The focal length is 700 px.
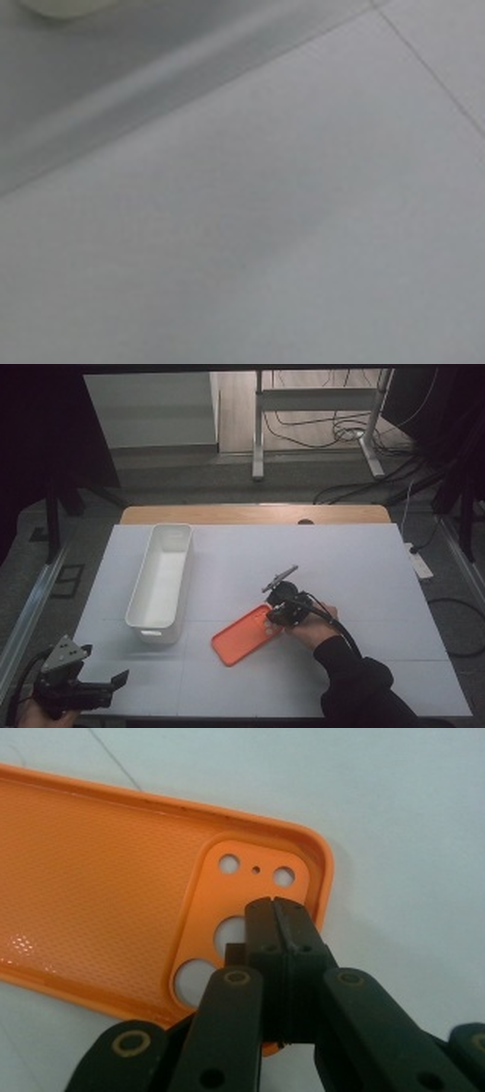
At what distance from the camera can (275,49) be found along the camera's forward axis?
0.22m

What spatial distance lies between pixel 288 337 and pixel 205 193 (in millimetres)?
43

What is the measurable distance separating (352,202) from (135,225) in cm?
6.1

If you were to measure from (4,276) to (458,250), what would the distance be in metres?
0.12

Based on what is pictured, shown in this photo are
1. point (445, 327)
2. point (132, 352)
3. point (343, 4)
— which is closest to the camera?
point (132, 352)

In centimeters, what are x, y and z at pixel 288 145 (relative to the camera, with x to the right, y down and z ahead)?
(1.2, -1.1, 20.5)

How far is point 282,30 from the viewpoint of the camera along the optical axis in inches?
8.63

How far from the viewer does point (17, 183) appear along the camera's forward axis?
0.18 metres

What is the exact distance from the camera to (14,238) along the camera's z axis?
0.18m

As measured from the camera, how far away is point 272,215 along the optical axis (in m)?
0.20

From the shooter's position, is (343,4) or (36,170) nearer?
(36,170)

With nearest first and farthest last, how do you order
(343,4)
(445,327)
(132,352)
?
(132,352), (445,327), (343,4)

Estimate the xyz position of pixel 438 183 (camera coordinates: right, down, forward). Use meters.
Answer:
(0.055, 0.000, 0.210)

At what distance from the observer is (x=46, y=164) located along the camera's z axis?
7.35 inches

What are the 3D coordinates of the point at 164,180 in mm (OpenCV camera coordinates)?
(-22, 0, 192)

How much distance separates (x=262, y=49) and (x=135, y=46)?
39 millimetres

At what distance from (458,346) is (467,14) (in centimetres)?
10.7

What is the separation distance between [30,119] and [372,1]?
11.6 centimetres

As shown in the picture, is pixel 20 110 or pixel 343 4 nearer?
pixel 20 110

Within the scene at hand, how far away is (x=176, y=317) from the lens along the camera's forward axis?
179mm

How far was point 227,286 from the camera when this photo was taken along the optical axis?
0.18 meters

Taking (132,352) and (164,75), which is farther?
(164,75)

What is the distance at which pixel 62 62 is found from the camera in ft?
0.66
